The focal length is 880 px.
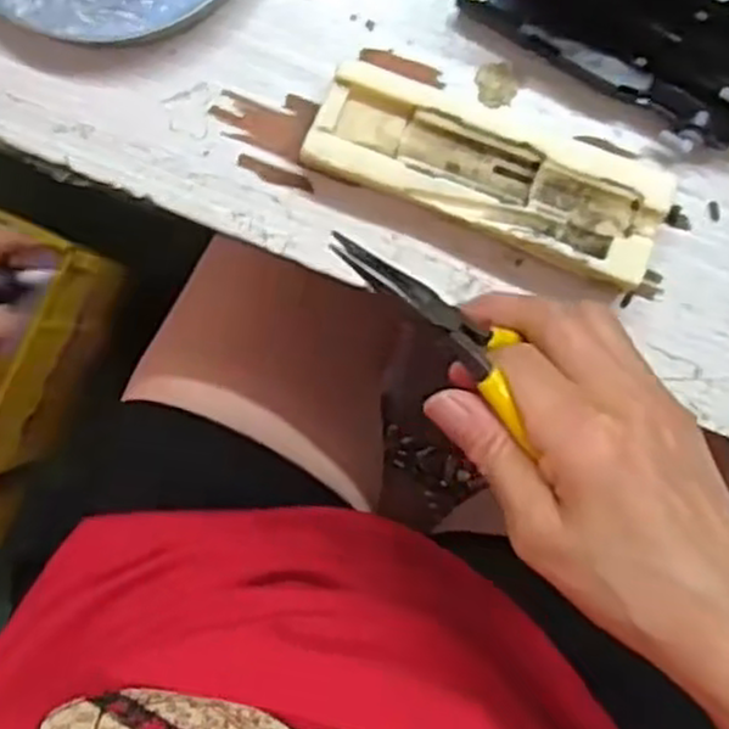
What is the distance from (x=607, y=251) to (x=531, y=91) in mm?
75

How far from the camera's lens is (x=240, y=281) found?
0.516 m

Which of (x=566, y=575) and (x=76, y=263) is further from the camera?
(x=76, y=263)

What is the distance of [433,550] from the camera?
0.426 meters

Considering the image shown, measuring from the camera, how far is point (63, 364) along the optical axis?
2.809 ft

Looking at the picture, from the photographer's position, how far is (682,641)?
0.907ft

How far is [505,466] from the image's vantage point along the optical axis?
0.963 feet

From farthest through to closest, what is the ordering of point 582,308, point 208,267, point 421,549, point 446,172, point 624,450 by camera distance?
point 208,267 → point 421,549 → point 446,172 → point 582,308 → point 624,450

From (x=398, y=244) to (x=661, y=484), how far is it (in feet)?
0.466

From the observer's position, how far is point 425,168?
0.350 meters

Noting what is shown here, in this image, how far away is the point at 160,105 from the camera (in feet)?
1.197

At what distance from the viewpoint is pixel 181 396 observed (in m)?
0.497

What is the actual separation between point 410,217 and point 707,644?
185 millimetres

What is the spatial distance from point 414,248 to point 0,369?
1.501 feet

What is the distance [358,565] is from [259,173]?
6.99 inches

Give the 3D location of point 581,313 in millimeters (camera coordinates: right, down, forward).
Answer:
(73, -19, 314)

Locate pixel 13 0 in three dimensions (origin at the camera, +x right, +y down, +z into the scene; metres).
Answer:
(-0.155, -0.161, 0.360)

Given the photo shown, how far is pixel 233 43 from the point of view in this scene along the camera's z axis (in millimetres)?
366

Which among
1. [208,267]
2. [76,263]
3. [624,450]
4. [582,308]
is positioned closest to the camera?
[624,450]

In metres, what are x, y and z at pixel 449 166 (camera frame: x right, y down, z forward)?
(0.034, -0.080, 0.356)

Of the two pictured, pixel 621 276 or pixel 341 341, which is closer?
pixel 621 276
